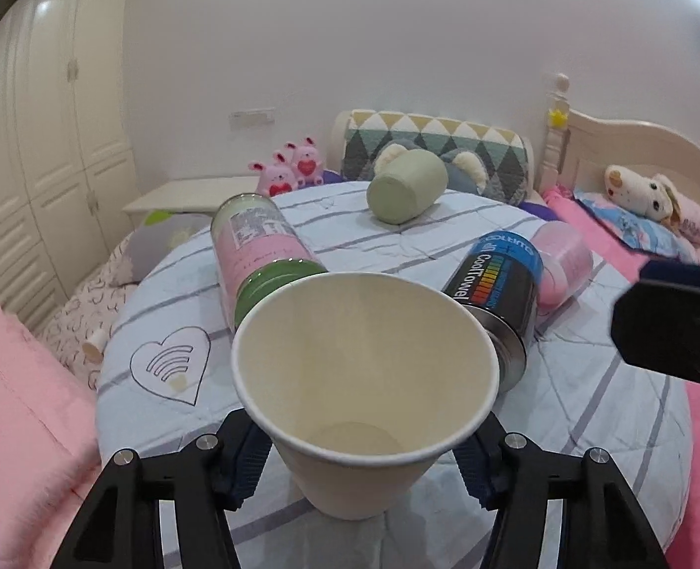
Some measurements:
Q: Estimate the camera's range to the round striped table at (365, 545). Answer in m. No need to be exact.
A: 0.09
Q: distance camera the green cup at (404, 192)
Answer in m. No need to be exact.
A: 0.31
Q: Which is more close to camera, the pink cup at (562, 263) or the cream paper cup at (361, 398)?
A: cream paper cup
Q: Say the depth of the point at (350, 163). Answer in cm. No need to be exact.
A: 100
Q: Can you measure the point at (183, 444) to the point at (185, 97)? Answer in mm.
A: 1656
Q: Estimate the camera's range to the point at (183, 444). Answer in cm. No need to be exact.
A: 12
